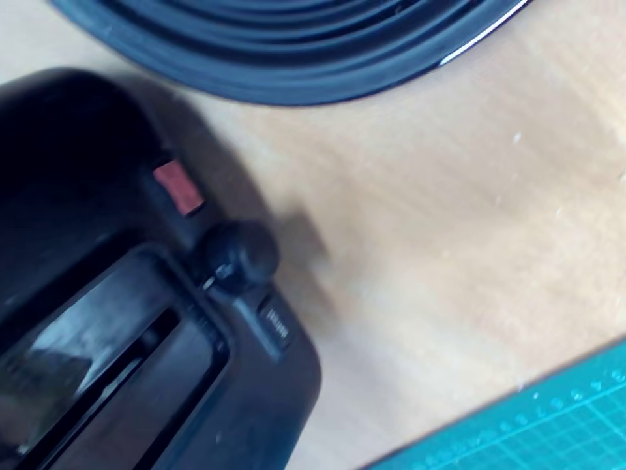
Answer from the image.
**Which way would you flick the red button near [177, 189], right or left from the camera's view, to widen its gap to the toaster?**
Right.

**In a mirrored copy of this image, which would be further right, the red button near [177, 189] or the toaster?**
The toaster.

